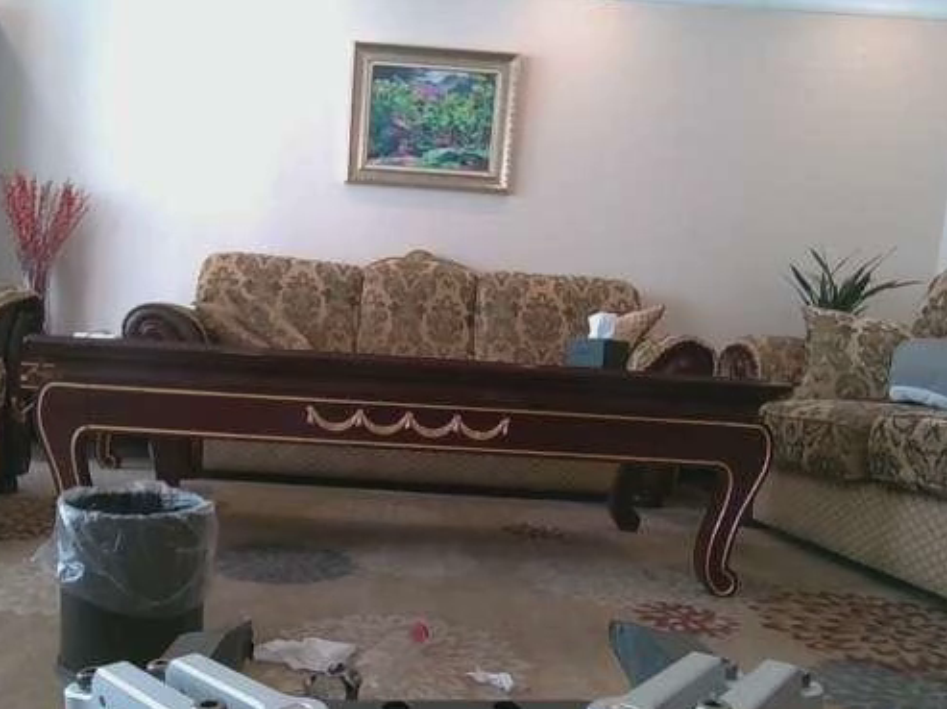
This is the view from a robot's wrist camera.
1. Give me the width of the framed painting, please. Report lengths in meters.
0.8
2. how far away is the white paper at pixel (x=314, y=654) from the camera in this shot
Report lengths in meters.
1.2
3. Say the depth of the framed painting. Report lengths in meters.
3.6
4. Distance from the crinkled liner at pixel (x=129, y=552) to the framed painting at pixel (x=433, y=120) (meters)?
3.1
